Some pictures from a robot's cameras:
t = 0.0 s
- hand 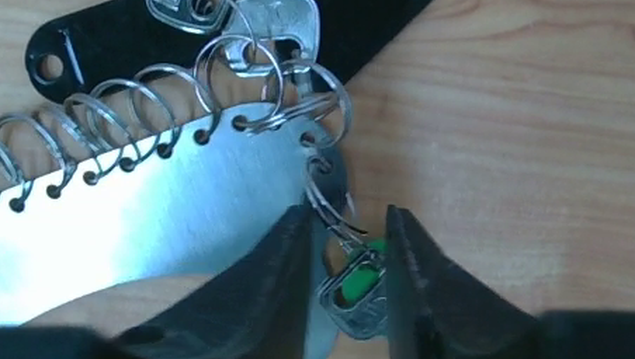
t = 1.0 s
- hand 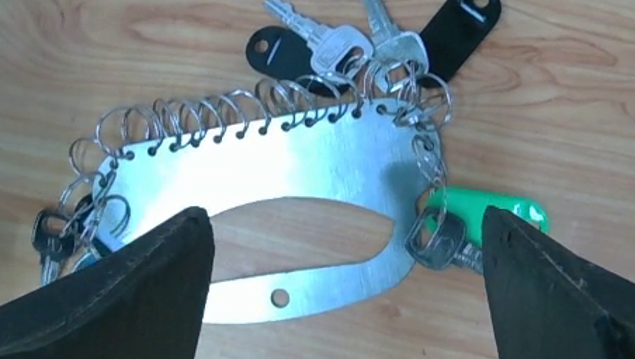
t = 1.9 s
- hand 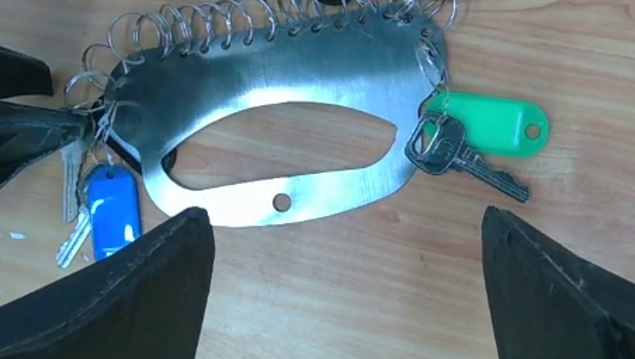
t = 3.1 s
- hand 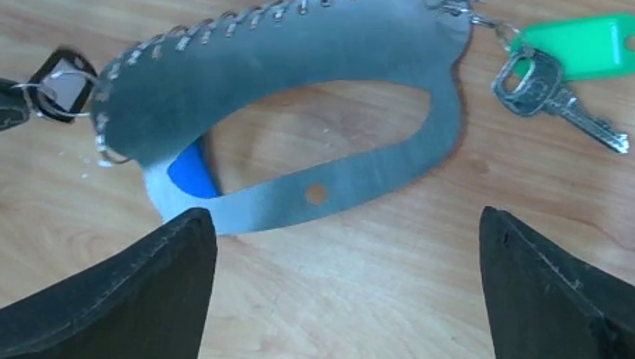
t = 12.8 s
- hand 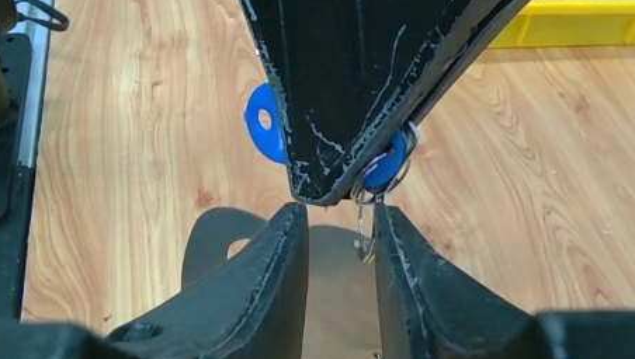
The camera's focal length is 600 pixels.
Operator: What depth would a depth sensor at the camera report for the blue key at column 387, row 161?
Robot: About 5.6 inches
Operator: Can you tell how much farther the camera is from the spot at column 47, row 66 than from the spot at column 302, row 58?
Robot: About 15.0 inches
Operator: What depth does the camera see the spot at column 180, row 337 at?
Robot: About 2.9 inches
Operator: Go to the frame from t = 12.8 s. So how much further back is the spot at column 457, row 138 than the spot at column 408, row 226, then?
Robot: About 14.8 inches
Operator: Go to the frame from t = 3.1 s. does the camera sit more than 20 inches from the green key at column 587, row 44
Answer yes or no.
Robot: No
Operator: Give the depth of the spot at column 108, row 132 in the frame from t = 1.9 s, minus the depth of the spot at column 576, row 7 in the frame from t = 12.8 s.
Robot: -10.6 inches
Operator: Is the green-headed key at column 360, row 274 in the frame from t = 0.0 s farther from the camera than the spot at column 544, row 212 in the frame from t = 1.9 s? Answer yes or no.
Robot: No
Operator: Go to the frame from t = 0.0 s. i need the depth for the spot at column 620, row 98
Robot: About 6.0 inches
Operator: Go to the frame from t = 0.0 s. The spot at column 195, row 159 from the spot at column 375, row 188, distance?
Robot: About 1.9 inches
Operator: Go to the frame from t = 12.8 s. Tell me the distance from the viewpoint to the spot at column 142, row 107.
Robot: About 19.5 inches
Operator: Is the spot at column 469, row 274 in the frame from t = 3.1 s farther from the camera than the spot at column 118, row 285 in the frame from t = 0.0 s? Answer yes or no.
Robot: Yes
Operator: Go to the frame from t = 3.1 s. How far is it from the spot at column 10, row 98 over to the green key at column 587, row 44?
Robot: About 8.3 inches
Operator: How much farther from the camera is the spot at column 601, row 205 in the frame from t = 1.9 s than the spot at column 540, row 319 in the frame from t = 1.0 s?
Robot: 4.9 inches
